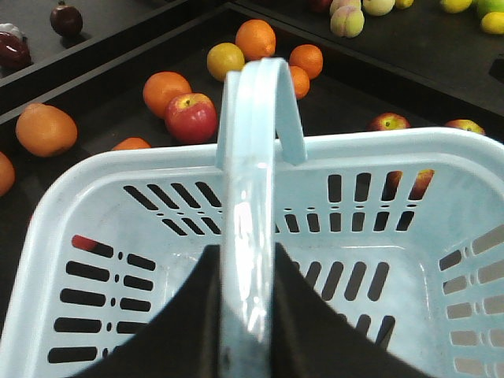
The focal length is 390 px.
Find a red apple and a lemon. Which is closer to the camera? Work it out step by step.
Red apple: at (387, 121), depth ≈ 65.0 cm
Lemon: at (224, 58), depth ≈ 80.8 cm
Depths: 65.0 < 80.8
Answer: red apple
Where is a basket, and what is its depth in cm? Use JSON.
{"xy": [406, 265], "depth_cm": 31.0}
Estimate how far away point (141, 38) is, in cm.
94.2
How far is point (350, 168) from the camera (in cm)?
22.2
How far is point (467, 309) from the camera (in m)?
0.25
